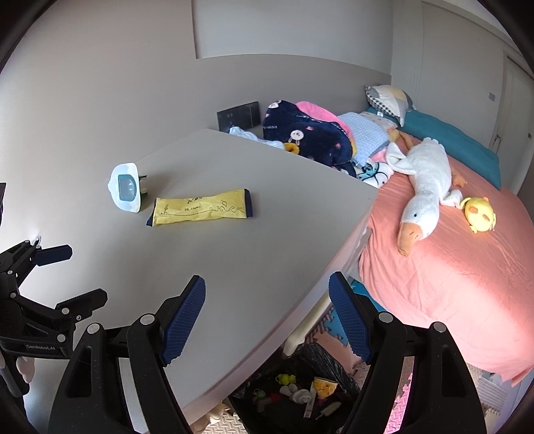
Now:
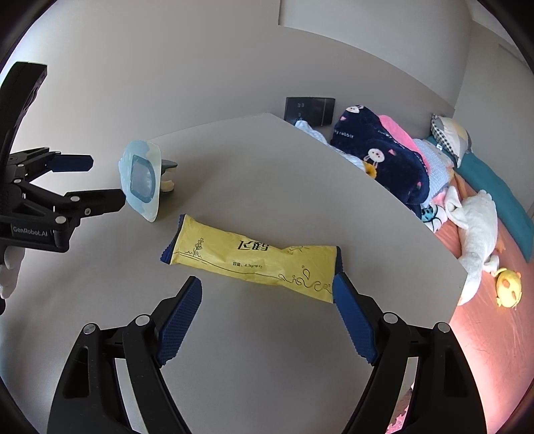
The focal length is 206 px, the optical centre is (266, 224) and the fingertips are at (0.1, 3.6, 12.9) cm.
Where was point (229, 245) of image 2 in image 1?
[182, 203]
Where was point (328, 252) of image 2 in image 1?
[239, 193]
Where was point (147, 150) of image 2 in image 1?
[127, 168]
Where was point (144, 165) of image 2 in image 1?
[127, 178]
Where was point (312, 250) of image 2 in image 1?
[228, 193]
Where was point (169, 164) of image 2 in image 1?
[141, 175]
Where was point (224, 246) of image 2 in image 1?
[179, 204]
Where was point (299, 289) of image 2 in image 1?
[223, 214]
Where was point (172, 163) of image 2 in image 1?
[143, 175]
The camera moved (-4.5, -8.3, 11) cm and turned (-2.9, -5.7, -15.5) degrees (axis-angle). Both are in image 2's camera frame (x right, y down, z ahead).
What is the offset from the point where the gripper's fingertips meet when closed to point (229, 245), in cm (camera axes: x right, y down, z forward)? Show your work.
In image 1: (182, 203)
Lens distortion: too large to triangulate
Depth by eye ≈ 15.4 cm
Right of the camera = (x - centre x) × depth / focal length = (229 - 266) × 15.4 / 206 = -2.8 cm
Down from the camera = (y - centre y) × depth / focal length = (245 - 224) × 15.4 / 206 = 1.6 cm
From the fingertips = (right, down, depth) - fingertips = (-2.8, 1.6, 15.4) - (0.1, 3.6, 12.9) = (-2.9, -2.0, 2.5) cm
Between the fingers? no
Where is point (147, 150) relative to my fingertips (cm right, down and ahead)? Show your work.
In image 1: (127, 168)
Lens distortion: too large to triangulate
Depth by eye ≈ 16.5 cm
Right of the camera ≈ -11.5 cm
Down from the camera ≈ -7.2 cm
From the fingertips = (right, down, depth) - fingertips = (-11.5, -7.2, 16.5) - (0.1, 3.6, 12.9) = (-11.6, -10.8, 3.6) cm
Between the fingers? no
